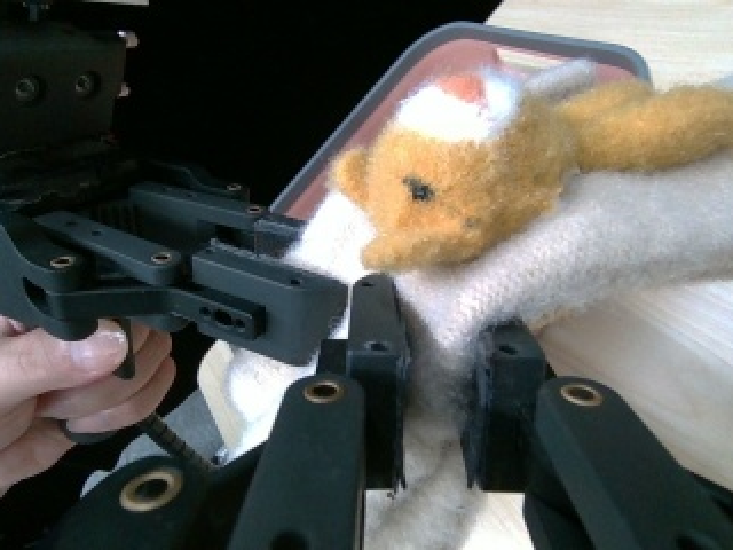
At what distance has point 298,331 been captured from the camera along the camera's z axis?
0.126 metres

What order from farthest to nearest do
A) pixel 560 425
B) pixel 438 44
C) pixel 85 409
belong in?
1. pixel 438 44
2. pixel 85 409
3. pixel 560 425

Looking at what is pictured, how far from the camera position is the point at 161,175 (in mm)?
188

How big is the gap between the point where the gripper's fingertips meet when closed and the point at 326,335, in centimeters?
2.7

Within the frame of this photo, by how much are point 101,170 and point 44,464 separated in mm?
116

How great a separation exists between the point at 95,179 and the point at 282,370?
0.094 m

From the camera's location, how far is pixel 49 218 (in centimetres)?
14.1

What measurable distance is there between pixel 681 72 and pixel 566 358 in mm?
212

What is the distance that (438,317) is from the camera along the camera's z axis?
0.091 meters

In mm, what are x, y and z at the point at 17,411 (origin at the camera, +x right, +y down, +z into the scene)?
(-115, 45, 164)

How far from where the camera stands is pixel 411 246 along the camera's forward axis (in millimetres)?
94

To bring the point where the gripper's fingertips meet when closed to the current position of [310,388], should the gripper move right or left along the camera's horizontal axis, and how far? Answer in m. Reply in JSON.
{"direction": "left", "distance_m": 0.018}

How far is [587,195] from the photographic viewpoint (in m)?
0.091

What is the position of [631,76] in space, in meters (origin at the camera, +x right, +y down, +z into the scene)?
(0.133, -0.100, 0.248)

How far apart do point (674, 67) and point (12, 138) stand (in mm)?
378

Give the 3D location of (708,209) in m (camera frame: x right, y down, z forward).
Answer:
(0.060, -0.011, 0.086)

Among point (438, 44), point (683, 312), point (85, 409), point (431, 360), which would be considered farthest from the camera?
point (438, 44)

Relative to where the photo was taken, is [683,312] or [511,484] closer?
[511,484]

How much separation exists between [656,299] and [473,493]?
22.4 cm

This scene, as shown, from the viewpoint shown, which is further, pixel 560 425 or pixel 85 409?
pixel 85 409

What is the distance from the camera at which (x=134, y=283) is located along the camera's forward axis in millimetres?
128

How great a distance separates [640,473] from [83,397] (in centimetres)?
17.8

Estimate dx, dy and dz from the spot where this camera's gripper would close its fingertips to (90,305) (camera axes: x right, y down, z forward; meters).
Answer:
(-0.077, 0.001, 0.009)

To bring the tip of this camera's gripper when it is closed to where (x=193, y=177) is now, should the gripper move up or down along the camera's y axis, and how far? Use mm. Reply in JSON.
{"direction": "up", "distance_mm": 42}

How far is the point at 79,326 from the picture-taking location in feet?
0.417

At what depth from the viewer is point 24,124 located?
153 mm

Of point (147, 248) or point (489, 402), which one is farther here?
point (147, 248)
